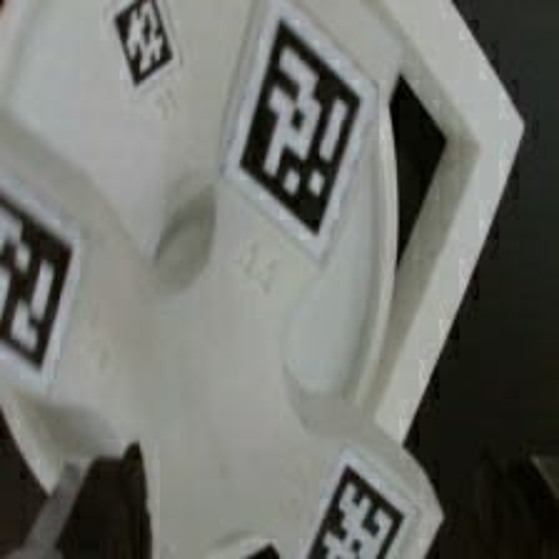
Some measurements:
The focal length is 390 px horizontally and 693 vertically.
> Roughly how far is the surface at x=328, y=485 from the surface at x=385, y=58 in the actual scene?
6.1 cm
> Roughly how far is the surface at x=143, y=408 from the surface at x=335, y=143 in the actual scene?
5.6 cm
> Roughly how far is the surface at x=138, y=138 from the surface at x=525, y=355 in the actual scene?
25.4 cm
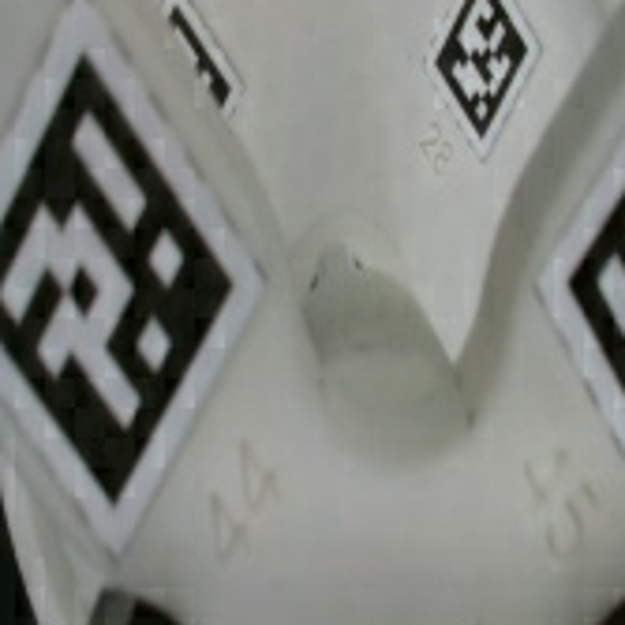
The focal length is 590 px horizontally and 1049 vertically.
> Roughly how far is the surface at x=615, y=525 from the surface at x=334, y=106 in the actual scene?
12.9 cm
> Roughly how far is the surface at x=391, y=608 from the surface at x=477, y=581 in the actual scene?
0.9 cm
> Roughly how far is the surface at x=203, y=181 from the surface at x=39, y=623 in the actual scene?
15.6 cm
